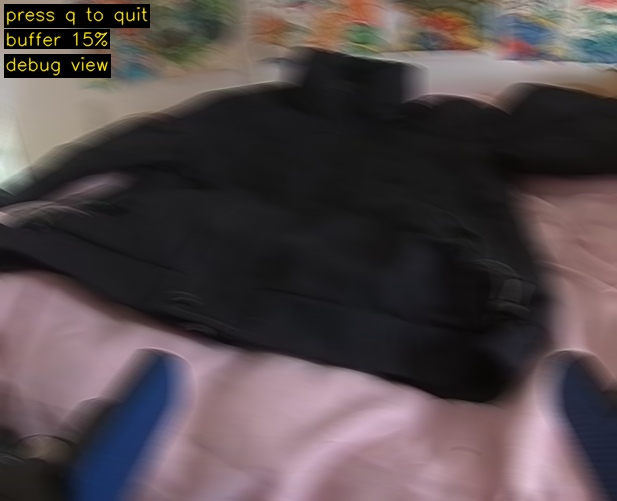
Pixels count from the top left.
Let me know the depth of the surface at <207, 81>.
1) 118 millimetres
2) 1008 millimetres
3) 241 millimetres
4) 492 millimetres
2
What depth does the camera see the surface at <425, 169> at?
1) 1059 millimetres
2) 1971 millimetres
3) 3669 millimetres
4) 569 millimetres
4
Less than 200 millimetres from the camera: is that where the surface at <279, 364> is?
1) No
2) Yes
1
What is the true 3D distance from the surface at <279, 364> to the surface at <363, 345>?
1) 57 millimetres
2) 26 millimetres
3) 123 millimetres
1
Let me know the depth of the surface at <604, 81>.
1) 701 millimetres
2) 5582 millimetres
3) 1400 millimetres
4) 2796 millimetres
1
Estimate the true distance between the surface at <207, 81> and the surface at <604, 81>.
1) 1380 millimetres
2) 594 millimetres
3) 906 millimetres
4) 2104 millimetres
3
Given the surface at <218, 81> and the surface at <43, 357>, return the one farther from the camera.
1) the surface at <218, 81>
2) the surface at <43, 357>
1
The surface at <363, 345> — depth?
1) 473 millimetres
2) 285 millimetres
2
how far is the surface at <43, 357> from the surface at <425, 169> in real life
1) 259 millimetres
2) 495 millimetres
2
